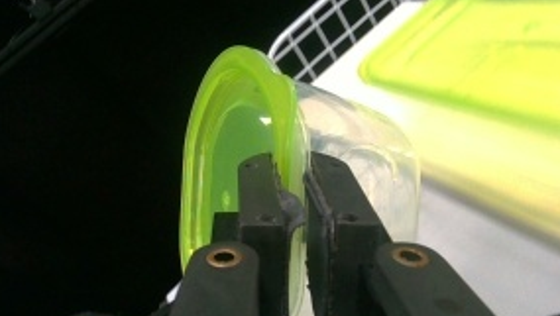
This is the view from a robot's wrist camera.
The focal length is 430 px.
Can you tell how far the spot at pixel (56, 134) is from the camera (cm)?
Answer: approx. 106.7cm
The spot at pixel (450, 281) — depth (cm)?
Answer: approx. 6.6cm
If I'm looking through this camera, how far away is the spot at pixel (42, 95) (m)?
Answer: approx. 1.018m
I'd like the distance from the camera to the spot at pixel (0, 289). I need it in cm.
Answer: approx. 112.5cm
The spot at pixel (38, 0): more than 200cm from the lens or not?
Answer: no
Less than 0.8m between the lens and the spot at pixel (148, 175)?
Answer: no
